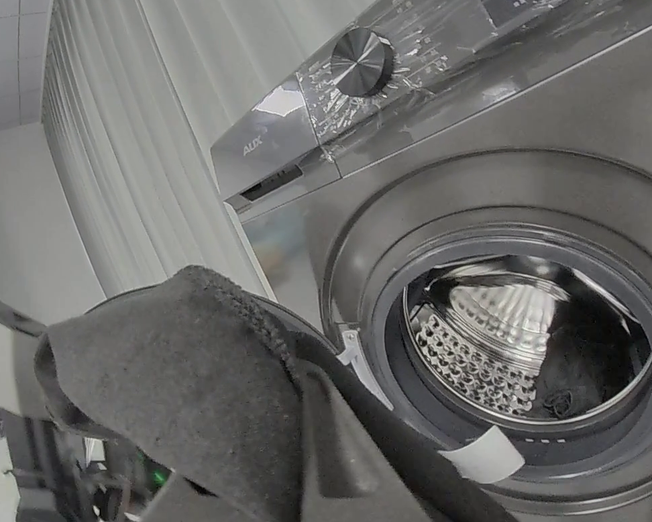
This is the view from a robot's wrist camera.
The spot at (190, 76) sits one hundred five centimetres from the camera.
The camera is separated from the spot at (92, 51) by one hundred fifty-nine centimetres.
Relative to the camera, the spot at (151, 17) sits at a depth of one hundred six centimetres.
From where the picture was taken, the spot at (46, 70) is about two hundred seventy-one centimetres away.
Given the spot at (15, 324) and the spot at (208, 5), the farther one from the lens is the spot at (208, 5).
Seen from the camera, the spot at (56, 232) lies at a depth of three hundred seventeen centimetres.
